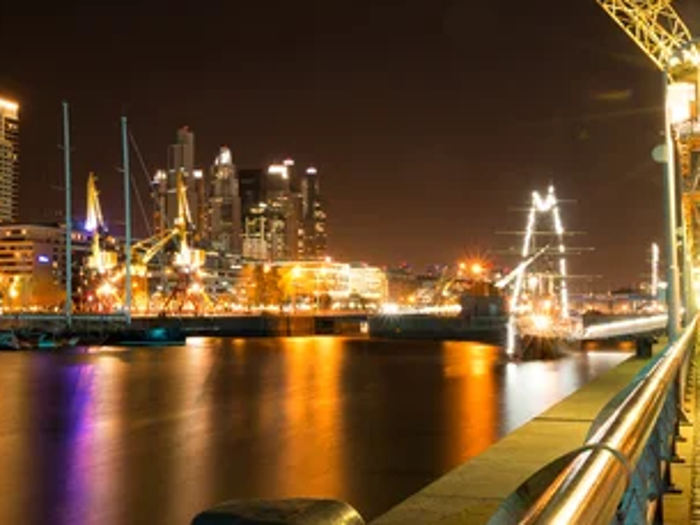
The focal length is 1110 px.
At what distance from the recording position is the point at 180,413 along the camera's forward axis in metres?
45.1

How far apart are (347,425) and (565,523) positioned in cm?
3780

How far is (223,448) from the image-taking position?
3299cm

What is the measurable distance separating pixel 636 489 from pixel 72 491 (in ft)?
66.0

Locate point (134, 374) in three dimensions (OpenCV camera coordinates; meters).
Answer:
(-14.52, 7.59, 74.43)

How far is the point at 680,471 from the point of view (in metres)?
13.1

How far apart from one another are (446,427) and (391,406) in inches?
356

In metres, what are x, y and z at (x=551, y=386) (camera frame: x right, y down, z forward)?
(11.29, 6.96, 65.09)

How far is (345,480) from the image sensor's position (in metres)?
26.1

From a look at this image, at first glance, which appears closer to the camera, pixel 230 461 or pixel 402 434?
pixel 230 461

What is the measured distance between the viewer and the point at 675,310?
992 inches

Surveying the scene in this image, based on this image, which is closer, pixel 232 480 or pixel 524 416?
pixel 232 480

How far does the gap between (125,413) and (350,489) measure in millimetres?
22729

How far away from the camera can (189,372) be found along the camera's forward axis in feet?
254

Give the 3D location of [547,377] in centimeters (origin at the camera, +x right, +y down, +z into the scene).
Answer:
(1273, 743, 7500)

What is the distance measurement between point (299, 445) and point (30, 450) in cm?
794

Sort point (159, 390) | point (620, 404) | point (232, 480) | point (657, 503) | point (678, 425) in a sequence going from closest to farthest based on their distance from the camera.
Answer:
point (620, 404) < point (657, 503) < point (678, 425) < point (232, 480) < point (159, 390)

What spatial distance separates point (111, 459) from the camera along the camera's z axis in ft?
99.5

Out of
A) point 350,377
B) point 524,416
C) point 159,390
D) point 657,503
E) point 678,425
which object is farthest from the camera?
point 350,377

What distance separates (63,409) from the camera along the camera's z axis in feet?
156

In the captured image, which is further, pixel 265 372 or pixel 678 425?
pixel 265 372

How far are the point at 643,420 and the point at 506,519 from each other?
231 centimetres

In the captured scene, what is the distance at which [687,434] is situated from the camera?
1715cm
